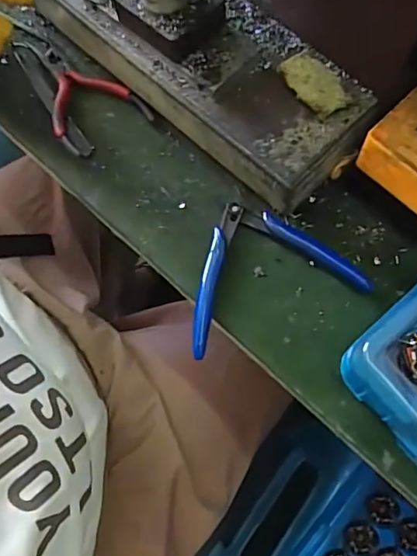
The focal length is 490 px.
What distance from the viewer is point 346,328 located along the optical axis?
0.323 metres

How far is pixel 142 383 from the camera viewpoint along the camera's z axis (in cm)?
48.8

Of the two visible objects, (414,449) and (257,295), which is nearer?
(414,449)

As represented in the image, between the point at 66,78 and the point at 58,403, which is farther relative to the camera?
the point at 66,78

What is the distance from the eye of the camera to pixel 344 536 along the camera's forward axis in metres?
0.511

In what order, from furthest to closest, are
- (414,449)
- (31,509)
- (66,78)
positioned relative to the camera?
1. (66,78)
2. (414,449)
3. (31,509)

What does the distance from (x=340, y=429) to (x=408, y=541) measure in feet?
1.000

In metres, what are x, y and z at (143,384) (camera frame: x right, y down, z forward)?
(-0.061, 0.104, 0.488)

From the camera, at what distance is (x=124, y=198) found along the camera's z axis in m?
0.370

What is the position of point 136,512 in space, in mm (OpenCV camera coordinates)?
(-64, 216, 463)

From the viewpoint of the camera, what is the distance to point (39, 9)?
1.394 ft

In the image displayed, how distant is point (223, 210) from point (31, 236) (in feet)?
1.020

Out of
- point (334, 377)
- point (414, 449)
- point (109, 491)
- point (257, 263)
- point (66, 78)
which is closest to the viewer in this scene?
point (414, 449)

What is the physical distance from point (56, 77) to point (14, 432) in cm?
27.4

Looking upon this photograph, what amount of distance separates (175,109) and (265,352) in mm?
181

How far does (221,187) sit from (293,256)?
0.247 ft

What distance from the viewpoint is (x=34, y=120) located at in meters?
0.392

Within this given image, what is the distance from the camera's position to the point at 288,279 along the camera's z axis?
34.0 cm

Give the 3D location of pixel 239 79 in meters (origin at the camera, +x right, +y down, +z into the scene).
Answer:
(0.022, -0.134, 0.332)

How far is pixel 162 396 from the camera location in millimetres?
506

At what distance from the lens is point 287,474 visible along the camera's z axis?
2.643ft

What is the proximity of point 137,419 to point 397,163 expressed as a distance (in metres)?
0.327

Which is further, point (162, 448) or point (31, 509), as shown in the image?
point (162, 448)
